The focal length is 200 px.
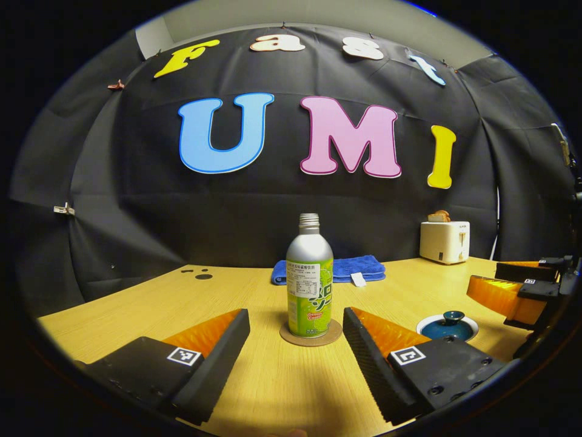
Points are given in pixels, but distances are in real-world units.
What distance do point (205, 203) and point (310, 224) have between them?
0.503 m

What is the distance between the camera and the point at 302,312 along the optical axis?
0.777 feet

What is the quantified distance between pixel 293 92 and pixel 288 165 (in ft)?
1.085

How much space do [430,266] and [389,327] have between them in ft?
1.991

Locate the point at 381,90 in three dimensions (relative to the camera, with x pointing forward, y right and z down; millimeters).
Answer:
(545, 351, -583)

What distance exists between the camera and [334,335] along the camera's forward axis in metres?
0.239

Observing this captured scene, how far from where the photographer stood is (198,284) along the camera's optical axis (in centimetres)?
47.4

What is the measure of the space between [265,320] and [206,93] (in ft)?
2.847

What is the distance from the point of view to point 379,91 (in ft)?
1.792

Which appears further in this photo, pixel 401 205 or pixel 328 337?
pixel 401 205

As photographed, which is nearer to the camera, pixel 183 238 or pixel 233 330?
pixel 233 330

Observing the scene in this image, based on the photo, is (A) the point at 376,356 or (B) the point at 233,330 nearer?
(A) the point at 376,356

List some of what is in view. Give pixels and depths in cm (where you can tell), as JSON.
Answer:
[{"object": "round coaster", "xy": [313, 342], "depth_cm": 22.8}, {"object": "teacup", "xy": [447, 326]}, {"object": "wooden table", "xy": [272, 382]}]

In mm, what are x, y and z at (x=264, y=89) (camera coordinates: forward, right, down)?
(561, -103, -539)

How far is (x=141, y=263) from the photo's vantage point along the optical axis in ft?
2.012

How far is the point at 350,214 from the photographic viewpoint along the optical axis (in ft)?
2.118

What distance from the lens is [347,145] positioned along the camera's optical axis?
57.4 cm

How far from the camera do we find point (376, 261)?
55.6 cm
